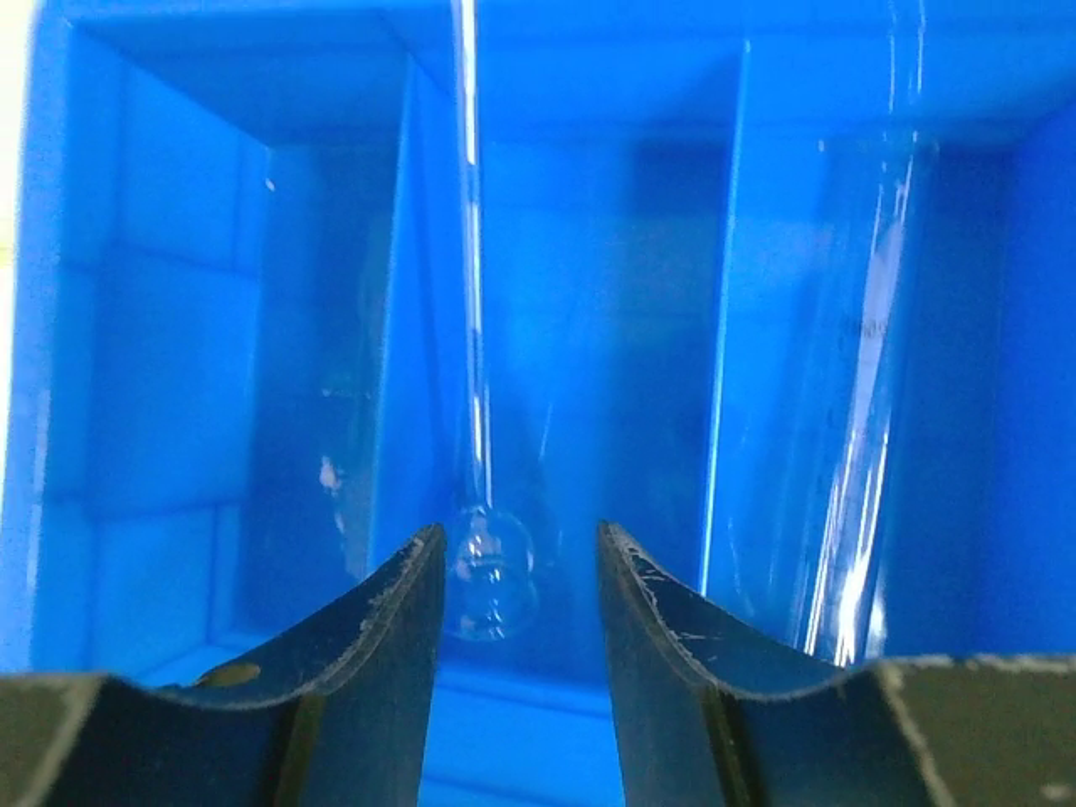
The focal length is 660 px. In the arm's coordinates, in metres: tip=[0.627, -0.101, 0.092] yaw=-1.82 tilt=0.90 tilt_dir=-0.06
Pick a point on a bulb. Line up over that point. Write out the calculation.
Bulb: pixel (483, 569)
Where the gripper would land: (583, 462)
Offset right in the picture ≈ -0.034 m
Offset up in the picture ≈ -0.036 m
Picture right, in the arm's axes = (cos(yaw), sin(yaw)) = (cos(-1.82), sin(-1.82)) = (-0.247, -0.969)
Picture up, in the arm's axes = (-sin(yaw), cos(yaw)) = (0.969, -0.247)
Move = offset right × picture right + offset up × picture up = -0.034 × (-0.247, -0.969) + (-0.036) × (0.969, -0.247) = (-0.026, 0.042) m
New position = tip + move = (0.627, -0.101) + (-0.026, 0.042) = (0.601, -0.059) m
Distance to move = √((-0.026)² + 0.042²) = 0.049 m
Lined up already (within 0.02 m)? 0.049 ≥ 0.02, so no
